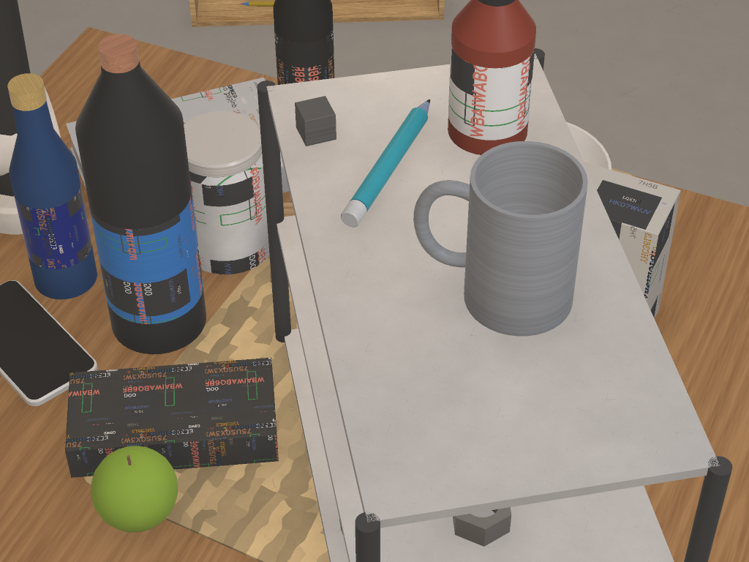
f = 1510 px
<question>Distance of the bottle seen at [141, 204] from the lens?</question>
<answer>The bottle seen at [141, 204] sits about 1.25 meters away.</answer>
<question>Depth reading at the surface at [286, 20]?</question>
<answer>That's 1.51 meters.</answer>
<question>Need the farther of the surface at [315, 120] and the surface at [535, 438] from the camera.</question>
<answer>The surface at [315, 120], it's more distant.</answer>
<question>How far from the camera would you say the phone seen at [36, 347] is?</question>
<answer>About 1.37 meters from the camera.</answer>
